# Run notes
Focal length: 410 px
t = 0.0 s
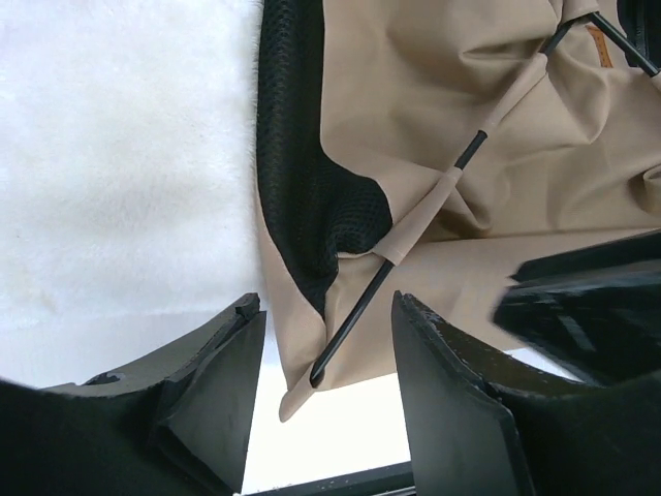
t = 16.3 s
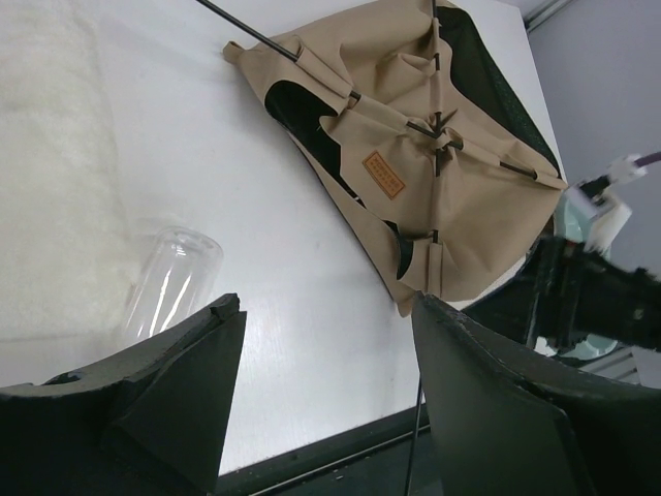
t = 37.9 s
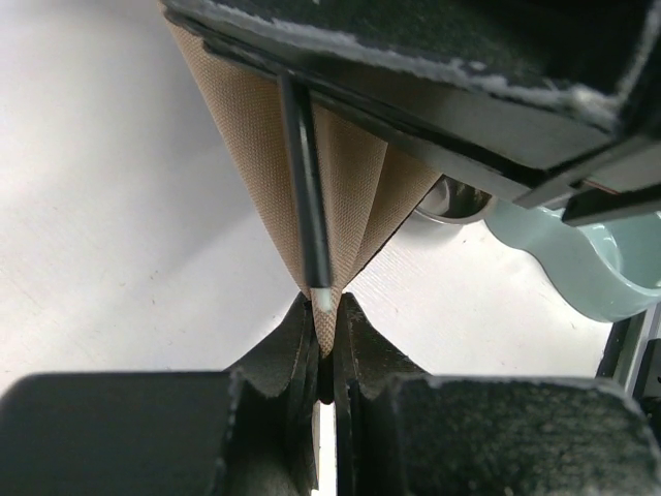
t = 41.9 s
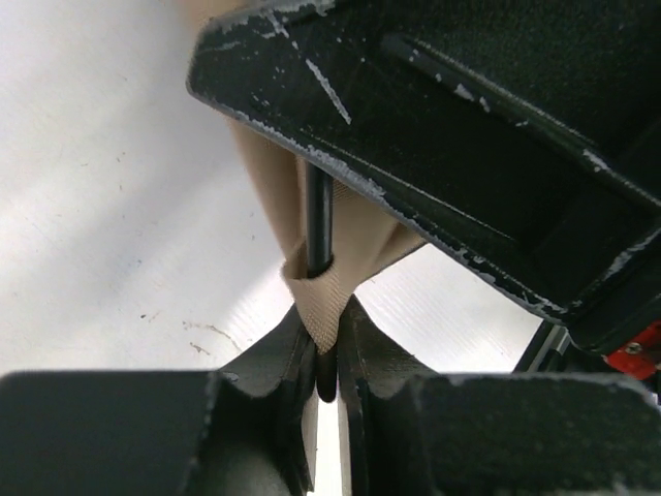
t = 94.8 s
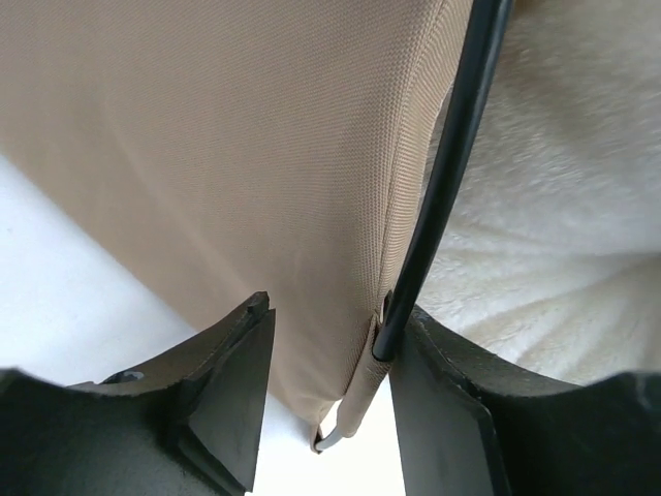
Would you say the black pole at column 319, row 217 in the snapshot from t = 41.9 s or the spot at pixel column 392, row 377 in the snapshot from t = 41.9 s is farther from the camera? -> It's the black pole at column 319, row 217 in the snapshot from t = 41.9 s.
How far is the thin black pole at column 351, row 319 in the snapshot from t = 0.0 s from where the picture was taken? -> It's about 0.229 metres away.
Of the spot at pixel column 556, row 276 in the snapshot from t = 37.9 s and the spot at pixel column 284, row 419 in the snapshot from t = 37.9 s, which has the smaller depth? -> Looks like the spot at pixel column 284, row 419 in the snapshot from t = 37.9 s.
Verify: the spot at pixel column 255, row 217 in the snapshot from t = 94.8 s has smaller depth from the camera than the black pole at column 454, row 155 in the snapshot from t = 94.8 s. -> No.
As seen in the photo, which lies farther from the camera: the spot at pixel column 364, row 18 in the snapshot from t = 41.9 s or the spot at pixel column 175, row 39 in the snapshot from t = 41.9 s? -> Probably the spot at pixel column 175, row 39 in the snapshot from t = 41.9 s.
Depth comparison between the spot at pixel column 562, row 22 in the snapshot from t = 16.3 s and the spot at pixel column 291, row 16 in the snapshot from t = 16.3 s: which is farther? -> The spot at pixel column 562, row 22 in the snapshot from t = 16.3 s, by depth.
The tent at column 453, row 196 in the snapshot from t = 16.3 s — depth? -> Somewhere near 0.568 metres.
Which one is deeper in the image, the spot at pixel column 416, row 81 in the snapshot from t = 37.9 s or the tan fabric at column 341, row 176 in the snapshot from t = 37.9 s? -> It's the tan fabric at column 341, row 176 in the snapshot from t = 37.9 s.
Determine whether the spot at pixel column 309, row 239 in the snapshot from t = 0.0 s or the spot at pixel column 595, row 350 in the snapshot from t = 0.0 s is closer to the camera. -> I'd say the spot at pixel column 595, row 350 in the snapshot from t = 0.0 s.
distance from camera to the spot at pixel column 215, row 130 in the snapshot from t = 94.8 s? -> The camera is 0.152 metres from the spot at pixel column 215, row 130 in the snapshot from t = 94.8 s.
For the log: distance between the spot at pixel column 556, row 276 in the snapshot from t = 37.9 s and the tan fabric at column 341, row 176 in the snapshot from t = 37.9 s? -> Roughly 0.368 metres in a straight line.
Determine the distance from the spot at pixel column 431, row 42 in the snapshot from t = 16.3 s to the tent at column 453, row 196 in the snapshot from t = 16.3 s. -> Just about 0.242 metres.
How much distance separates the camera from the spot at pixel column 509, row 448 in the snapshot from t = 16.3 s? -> The camera is 0.069 metres from the spot at pixel column 509, row 448 in the snapshot from t = 16.3 s.
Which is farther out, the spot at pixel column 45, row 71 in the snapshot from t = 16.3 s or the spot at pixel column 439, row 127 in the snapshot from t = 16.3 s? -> Looks like the spot at pixel column 439, row 127 in the snapshot from t = 16.3 s.
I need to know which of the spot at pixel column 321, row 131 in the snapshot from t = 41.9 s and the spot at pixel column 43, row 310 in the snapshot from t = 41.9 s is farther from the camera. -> The spot at pixel column 43, row 310 in the snapshot from t = 41.9 s is more distant.
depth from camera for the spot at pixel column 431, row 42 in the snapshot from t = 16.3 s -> 0.607 metres from the camera.
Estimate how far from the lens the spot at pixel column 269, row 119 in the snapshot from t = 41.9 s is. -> The depth is 0.077 metres.
